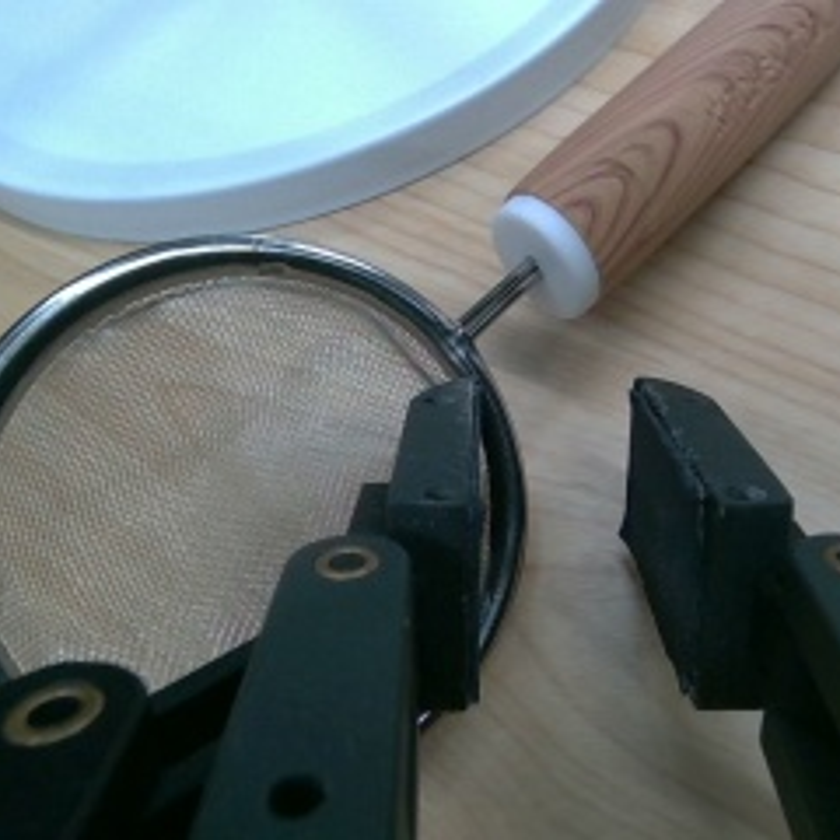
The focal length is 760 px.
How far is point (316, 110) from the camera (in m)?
0.157
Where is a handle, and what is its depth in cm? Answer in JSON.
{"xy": [652, 155], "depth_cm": 12.1}
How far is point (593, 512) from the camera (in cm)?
11.6
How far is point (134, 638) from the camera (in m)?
0.106
